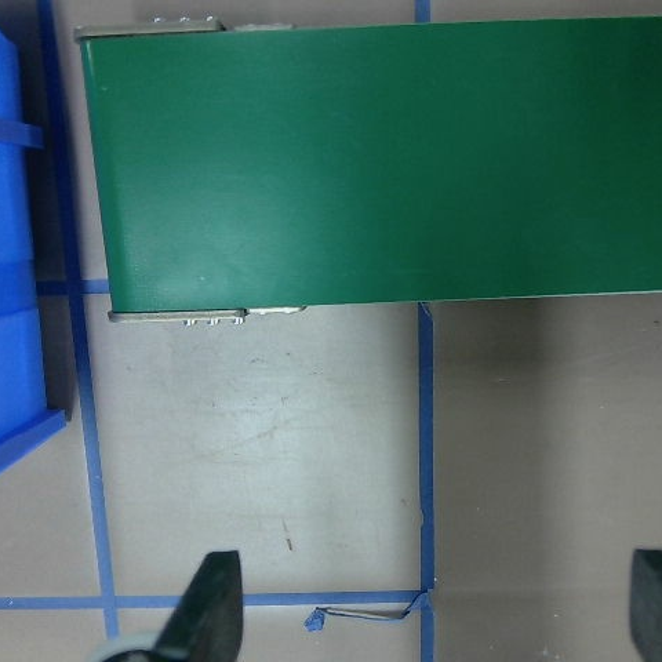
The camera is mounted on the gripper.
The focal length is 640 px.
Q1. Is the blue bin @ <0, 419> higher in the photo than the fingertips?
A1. Yep

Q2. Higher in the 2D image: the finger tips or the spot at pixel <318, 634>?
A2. The finger tips

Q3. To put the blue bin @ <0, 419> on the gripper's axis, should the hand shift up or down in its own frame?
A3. Down

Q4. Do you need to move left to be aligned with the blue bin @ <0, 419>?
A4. Yep

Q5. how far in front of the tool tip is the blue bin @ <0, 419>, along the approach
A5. 0.227 m

